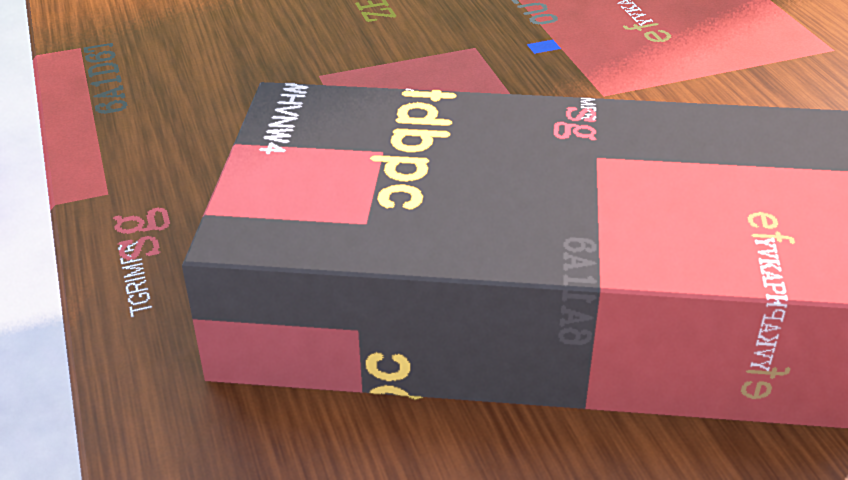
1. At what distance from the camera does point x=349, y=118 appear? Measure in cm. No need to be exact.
roughly 31cm
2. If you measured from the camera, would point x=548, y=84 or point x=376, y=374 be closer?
point x=376, y=374
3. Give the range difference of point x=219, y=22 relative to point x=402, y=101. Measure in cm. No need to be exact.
roughly 13cm
